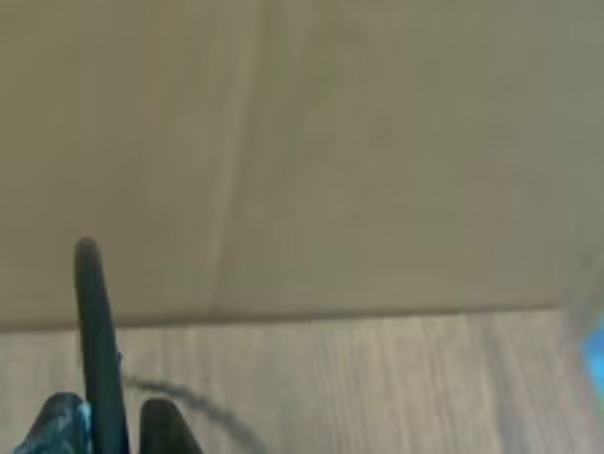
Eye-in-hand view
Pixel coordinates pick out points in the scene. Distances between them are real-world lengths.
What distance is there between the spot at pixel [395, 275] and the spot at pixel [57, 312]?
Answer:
approx. 15.9 cm
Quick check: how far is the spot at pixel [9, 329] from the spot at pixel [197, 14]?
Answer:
approx. 23.6 cm
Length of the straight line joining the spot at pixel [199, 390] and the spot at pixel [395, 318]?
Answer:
approx. 10.7 cm
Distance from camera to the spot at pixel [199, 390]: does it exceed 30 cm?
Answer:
yes
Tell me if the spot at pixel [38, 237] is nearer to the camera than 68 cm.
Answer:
yes
